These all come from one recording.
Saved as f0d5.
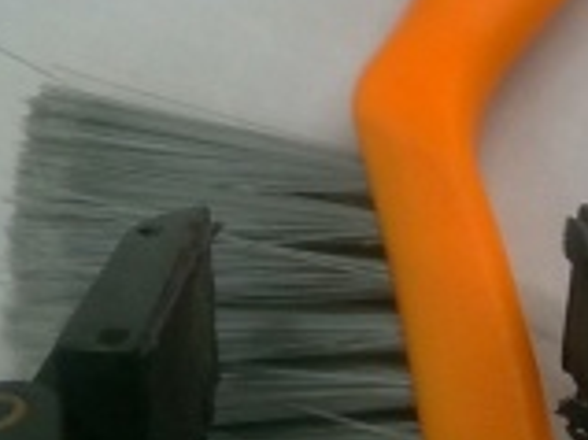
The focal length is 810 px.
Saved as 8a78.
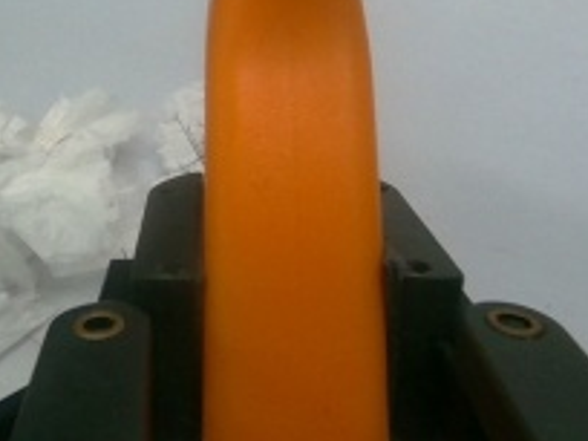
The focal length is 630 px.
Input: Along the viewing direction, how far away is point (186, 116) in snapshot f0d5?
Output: 149mm
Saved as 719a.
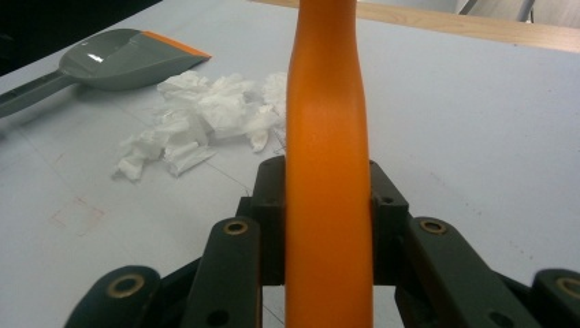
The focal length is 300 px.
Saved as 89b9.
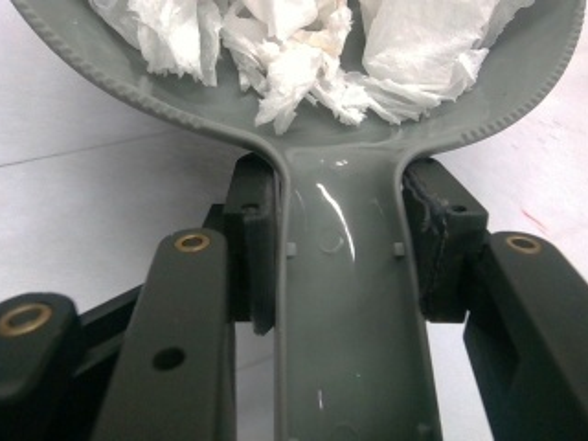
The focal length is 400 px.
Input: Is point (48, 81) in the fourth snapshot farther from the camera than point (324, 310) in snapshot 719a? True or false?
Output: true
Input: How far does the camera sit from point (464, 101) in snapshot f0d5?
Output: 112mm
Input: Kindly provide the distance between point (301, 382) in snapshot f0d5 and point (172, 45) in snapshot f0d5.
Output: 73mm
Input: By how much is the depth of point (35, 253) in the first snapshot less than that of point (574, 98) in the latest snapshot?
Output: 55mm
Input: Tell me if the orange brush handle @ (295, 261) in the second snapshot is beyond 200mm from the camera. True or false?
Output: false
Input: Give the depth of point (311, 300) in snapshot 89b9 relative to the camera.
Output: 80mm
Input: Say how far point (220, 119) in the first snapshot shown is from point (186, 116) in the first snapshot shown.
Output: 6mm
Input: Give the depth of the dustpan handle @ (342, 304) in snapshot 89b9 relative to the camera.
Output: 80mm
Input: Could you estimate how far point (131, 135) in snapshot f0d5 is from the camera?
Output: 150mm
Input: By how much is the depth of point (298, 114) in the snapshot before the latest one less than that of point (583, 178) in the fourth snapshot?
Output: 94mm
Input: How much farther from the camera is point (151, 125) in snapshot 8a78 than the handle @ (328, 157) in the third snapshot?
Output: 205mm
